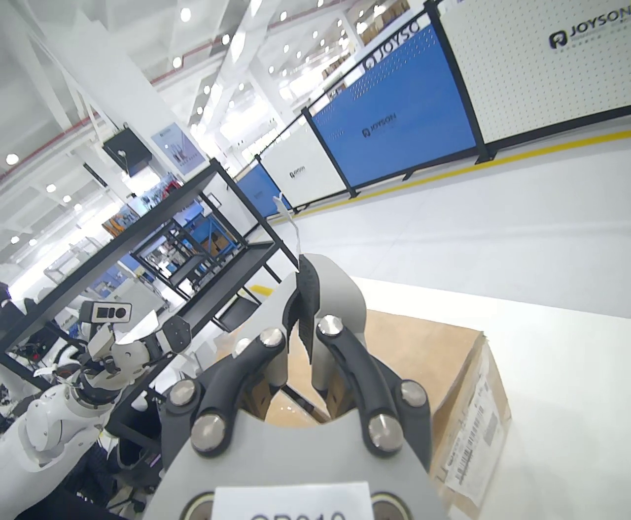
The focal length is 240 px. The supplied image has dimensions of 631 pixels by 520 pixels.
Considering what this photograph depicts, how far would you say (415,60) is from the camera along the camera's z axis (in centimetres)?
168.2

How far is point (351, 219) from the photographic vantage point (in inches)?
104.08

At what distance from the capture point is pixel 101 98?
304.0 centimetres

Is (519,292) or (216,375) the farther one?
(519,292)

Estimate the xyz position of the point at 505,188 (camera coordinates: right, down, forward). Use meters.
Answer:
(1.326, -0.486, 1.480)

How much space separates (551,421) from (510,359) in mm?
76

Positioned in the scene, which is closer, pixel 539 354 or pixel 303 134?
pixel 539 354

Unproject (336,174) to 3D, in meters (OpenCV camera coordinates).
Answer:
(0.403, -1.102, 3.016)

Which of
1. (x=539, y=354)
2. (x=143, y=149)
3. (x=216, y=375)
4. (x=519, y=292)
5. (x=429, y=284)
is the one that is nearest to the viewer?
(x=216, y=375)

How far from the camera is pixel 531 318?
0.299m

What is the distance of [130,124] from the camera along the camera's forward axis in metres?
3.312

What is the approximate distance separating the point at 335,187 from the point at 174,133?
8.839 ft

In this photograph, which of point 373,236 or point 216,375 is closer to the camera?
point 216,375

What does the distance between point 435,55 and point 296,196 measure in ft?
8.456

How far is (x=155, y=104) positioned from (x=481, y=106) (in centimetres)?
417.8

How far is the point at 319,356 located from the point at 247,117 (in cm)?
576.7

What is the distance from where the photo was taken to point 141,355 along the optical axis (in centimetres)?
34.2

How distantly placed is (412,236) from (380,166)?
1204mm

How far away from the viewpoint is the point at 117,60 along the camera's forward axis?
305.1 centimetres

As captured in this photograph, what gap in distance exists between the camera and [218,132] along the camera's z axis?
480.1 cm

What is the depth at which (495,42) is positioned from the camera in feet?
4.379

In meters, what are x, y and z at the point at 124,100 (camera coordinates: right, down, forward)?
(-2.564, -2.314, 3.213)

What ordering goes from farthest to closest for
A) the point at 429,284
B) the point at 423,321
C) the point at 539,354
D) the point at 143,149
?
the point at 143,149
the point at 429,284
the point at 539,354
the point at 423,321
